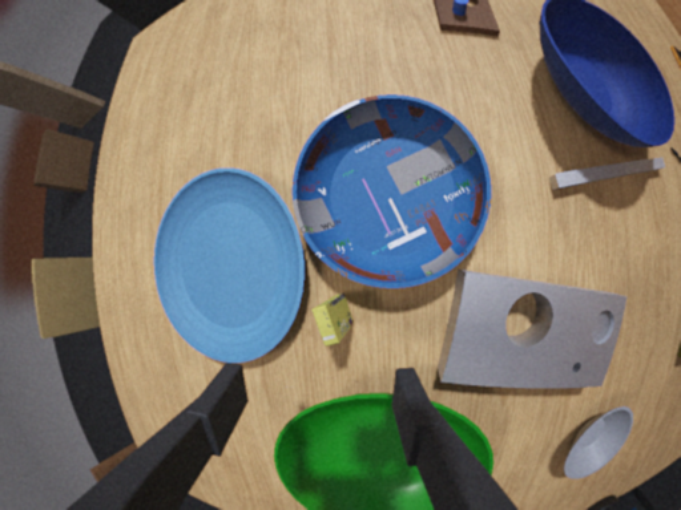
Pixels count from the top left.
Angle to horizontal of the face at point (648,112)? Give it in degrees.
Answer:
Approximately 59 deg
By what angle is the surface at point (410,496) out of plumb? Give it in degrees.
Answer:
Approximately 49 deg
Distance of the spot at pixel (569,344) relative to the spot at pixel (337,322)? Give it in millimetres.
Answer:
Approximately 173 millimetres
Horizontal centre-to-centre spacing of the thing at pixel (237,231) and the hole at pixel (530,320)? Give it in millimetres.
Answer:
Approximately 249 millimetres
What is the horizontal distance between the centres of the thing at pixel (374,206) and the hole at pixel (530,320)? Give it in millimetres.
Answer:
Approximately 134 millimetres
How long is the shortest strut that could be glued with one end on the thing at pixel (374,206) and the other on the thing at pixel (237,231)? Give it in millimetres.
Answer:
Approximately 7 millimetres
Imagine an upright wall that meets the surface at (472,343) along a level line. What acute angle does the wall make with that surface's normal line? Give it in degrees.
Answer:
Approximately 0 deg
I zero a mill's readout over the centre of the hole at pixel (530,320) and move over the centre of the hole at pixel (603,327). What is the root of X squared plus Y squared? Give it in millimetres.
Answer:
Approximately 75 millimetres
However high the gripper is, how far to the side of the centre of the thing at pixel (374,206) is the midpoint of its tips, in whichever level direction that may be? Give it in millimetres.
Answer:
Approximately 106 millimetres
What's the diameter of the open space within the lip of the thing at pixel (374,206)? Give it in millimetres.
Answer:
Approximately 127 millimetres
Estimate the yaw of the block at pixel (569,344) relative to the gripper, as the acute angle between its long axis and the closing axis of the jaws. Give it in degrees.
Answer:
Approximately 8 deg
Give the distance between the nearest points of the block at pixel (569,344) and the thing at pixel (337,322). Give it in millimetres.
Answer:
Approximately 71 millimetres
